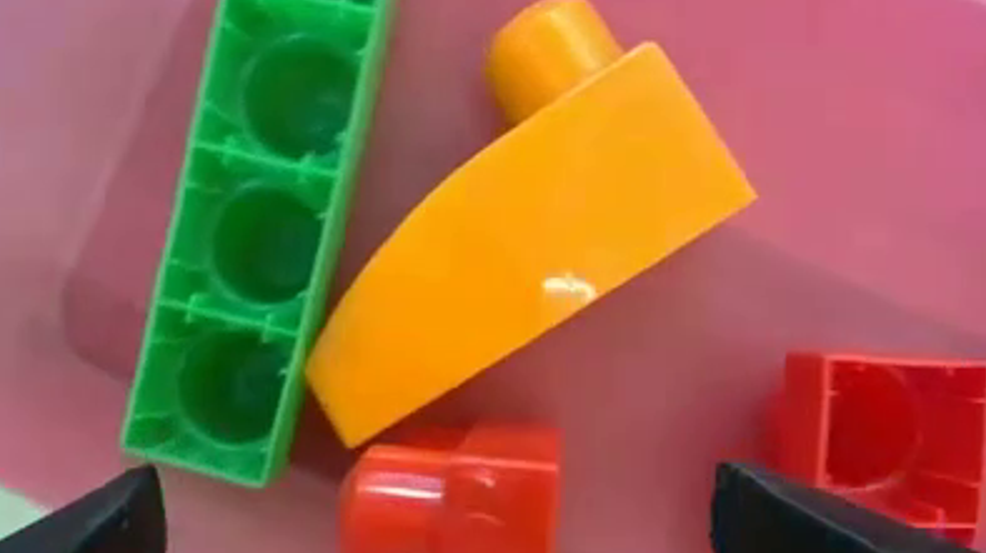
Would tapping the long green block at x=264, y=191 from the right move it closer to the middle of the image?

No

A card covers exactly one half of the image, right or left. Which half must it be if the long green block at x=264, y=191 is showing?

Right

